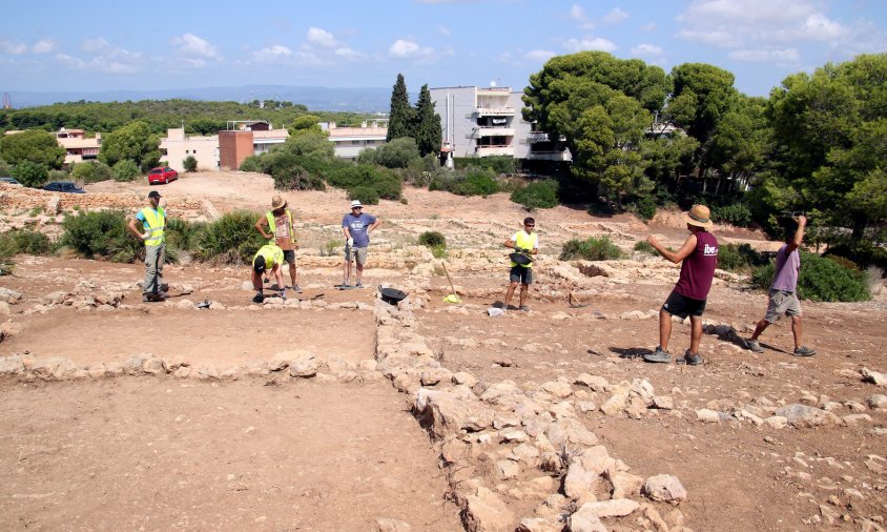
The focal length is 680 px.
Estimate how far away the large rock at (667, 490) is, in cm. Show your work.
Edge pixels: (642, 489), (685, 489)
Real span ≈ 28.7 cm
Span in pixels = 685 - 642 = 43 px
Distance = focal length × real span / span in pixels = 680 × 28.7 / 43 = 453.9 cm
